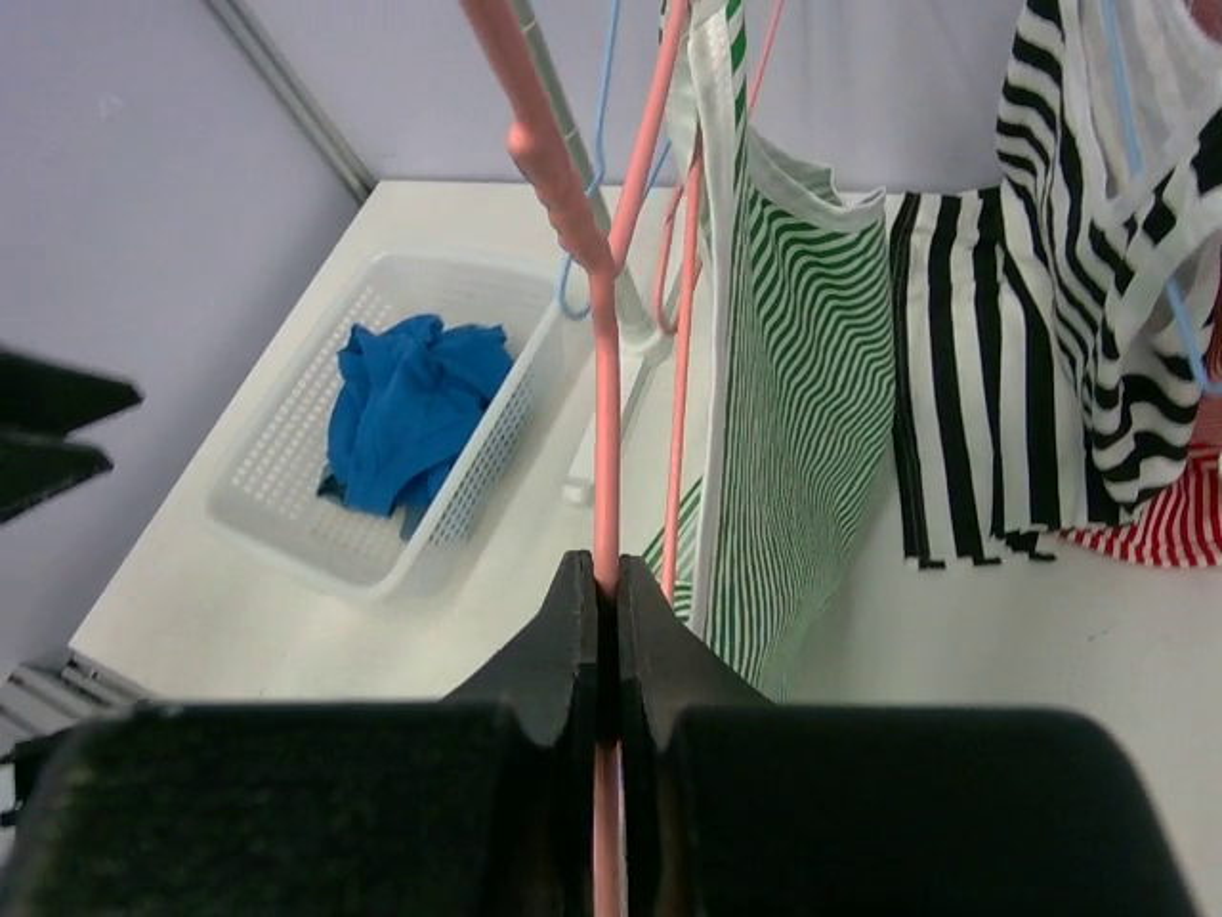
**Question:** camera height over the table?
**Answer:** 56.7 cm

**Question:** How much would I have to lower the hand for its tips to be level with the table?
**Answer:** 43.6 cm

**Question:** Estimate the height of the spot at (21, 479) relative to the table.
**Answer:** 38.7 cm

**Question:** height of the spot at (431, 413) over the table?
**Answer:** 10.2 cm

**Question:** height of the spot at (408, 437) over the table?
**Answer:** 9.8 cm

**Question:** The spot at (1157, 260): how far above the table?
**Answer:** 29.1 cm

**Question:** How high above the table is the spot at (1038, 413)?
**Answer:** 1.9 cm

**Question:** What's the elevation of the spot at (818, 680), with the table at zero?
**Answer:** 0.0 cm

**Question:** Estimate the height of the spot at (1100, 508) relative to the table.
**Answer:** 4.2 cm

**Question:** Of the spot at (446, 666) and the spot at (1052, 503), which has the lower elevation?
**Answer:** the spot at (446, 666)

